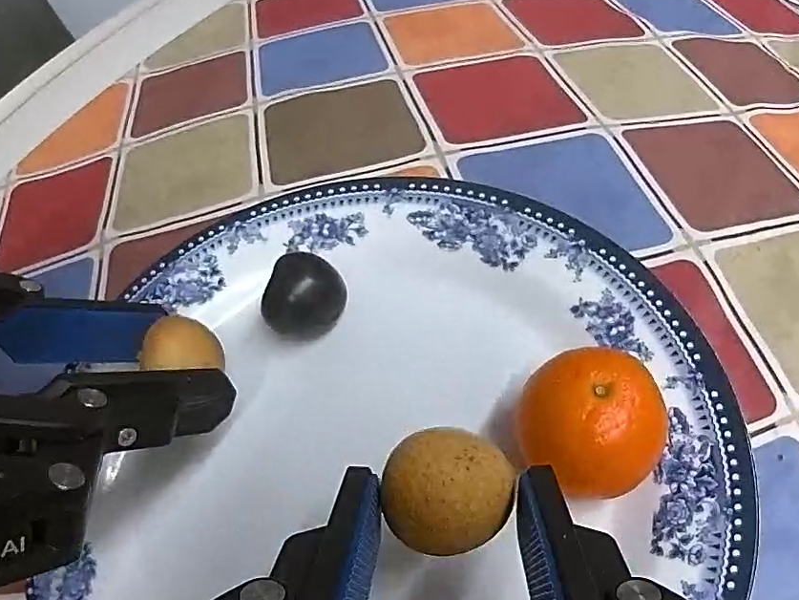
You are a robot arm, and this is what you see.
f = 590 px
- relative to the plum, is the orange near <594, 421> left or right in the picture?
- Right
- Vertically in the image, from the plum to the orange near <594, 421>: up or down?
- Down
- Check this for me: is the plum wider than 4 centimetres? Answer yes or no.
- No
